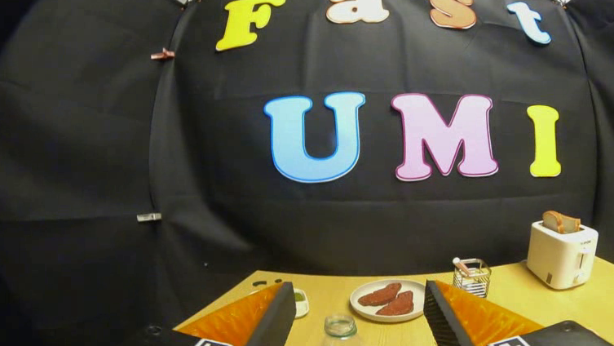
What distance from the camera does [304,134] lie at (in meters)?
0.825

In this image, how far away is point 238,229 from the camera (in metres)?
0.884

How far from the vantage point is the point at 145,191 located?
882 millimetres

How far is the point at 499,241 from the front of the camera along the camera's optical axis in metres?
0.689

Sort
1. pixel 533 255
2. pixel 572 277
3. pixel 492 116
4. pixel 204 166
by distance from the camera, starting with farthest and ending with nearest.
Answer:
1. pixel 204 166
2. pixel 492 116
3. pixel 533 255
4. pixel 572 277

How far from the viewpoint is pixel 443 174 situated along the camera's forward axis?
2.417ft

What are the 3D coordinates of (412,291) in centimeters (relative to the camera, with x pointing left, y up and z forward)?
(-25.1, -34.9, 57.7)

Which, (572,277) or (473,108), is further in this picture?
(473,108)

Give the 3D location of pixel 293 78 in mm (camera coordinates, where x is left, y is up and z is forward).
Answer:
(56, 358, 845)

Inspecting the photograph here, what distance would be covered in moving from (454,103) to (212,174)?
857mm

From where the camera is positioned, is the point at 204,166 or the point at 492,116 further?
the point at 204,166

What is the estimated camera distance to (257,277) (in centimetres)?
79.5

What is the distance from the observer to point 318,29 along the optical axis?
84.3 cm

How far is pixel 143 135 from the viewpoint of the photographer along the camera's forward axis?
88.9cm

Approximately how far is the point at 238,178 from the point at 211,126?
0.777 ft

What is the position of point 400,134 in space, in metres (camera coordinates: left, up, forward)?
(-0.281, 0.138, 0.770)

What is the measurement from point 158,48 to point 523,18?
161.4 centimetres

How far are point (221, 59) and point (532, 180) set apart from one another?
124.9 cm

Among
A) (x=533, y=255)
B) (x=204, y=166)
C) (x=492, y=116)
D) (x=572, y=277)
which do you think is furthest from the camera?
(x=204, y=166)

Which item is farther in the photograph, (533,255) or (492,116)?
(492,116)

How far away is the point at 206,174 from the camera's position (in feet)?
2.949

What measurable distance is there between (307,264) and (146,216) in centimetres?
62.1

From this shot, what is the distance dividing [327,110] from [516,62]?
777 mm
